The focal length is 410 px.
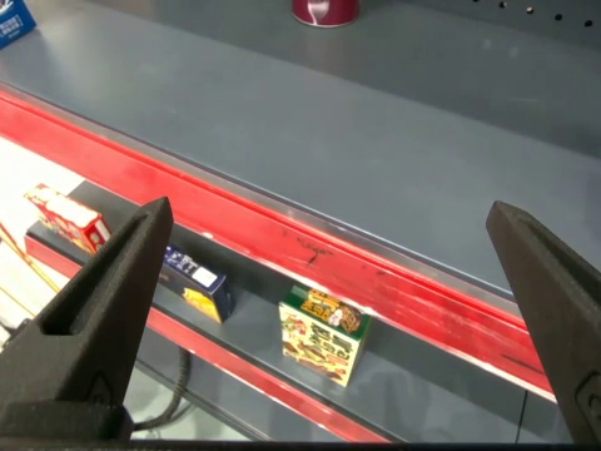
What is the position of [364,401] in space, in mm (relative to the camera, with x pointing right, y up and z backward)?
(88, -237, -551)

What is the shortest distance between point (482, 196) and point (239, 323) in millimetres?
446

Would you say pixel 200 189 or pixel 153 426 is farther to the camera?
pixel 153 426

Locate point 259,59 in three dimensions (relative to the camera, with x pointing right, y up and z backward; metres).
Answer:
(-0.034, 0.143, -0.356)

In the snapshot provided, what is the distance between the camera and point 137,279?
96 mm

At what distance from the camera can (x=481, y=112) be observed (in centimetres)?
32.3

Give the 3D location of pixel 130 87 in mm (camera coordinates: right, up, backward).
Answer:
(-136, 111, -334)

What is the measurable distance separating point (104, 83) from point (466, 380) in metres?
0.554

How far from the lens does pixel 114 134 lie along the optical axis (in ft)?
0.993

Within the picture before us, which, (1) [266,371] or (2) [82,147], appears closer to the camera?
(2) [82,147]

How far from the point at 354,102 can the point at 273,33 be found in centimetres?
11.6

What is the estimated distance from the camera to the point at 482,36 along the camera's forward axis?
379 millimetres

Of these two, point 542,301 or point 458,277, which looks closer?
point 542,301

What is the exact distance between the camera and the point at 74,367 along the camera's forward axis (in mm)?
69

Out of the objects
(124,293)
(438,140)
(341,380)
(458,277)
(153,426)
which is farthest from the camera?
(153,426)

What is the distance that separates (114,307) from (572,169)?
0.317 metres

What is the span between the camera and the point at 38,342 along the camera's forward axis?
0.073 metres

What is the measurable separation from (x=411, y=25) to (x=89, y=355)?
0.405 meters

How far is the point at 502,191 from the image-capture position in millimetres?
279

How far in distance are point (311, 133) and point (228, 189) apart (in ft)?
0.254

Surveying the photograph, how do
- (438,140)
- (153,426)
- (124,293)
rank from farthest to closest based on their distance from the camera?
(153,426) → (438,140) → (124,293)

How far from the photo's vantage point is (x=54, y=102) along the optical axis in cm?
32.1

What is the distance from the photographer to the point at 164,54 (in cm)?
35.8
